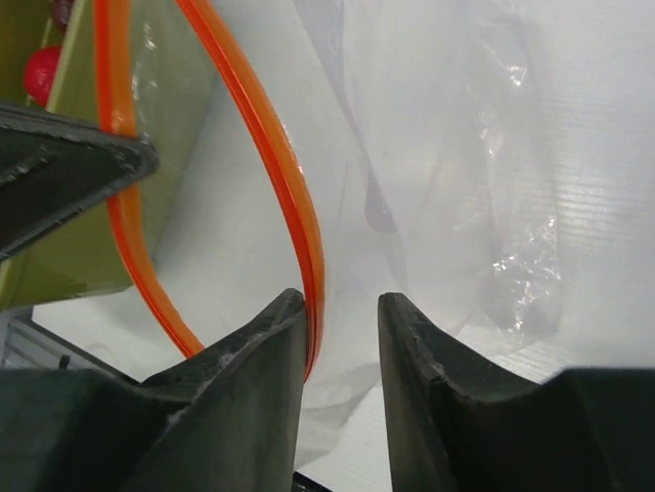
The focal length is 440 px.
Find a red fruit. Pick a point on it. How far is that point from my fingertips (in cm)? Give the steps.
Where the fingertips would meet: pixel (342, 298), depth ≈ 14.9 cm
Red fruit: pixel (41, 67), depth ≈ 46.5 cm
Forward = object depth − fingertip depth = 46.5 − 14.9 = 31.6 cm
Right of the fingertips ≈ -32.6 cm
Down from the fingertips ≈ -20.7 cm
Distance = √(forward² + right² + down²) = √(31.6² + (-32.6)² + (-20.7)²) = 49.9 cm
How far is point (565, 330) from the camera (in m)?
0.310
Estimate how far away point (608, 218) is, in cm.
29.8
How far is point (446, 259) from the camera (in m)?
0.350
